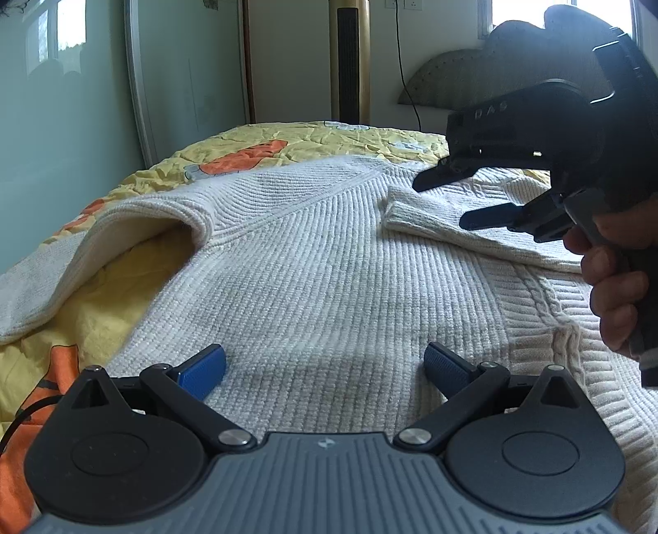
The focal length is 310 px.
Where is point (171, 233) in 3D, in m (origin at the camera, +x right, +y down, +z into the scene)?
(-0.133, -0.035, 0.240)

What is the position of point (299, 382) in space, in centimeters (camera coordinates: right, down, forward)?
(-1.2, 5.0, 13.5)

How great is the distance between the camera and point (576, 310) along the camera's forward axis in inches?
6.49

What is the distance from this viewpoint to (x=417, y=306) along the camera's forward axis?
0.176m

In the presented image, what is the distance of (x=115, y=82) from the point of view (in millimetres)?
593

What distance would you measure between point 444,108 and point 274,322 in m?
1.454

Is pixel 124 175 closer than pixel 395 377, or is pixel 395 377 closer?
pixel 395 377

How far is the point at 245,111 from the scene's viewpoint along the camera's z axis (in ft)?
4.563

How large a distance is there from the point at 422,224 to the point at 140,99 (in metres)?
0.898

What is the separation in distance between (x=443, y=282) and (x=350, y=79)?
0.934 m

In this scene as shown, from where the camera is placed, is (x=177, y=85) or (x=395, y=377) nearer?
(x=395, y=377)

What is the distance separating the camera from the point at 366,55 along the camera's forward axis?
0.834 metres

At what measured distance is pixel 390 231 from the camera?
9.81 inches

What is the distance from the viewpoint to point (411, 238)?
242 mm

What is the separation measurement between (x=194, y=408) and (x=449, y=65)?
1553mm

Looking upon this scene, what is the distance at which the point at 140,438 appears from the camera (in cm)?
5.2

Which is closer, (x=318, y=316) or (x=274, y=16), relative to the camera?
(x=318, y=316)

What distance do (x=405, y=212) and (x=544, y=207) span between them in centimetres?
11.4

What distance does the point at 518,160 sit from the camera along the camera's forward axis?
147mm

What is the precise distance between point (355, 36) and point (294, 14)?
62.6 cm

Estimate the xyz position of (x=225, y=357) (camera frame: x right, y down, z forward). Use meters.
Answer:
(-0.048, 0.041, 0.139)

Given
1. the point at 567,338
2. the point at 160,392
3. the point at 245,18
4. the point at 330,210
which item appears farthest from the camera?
the point at 245,18

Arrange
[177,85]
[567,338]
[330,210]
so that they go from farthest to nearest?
1. [177,85]
2. [330,210]
3. [567,338]
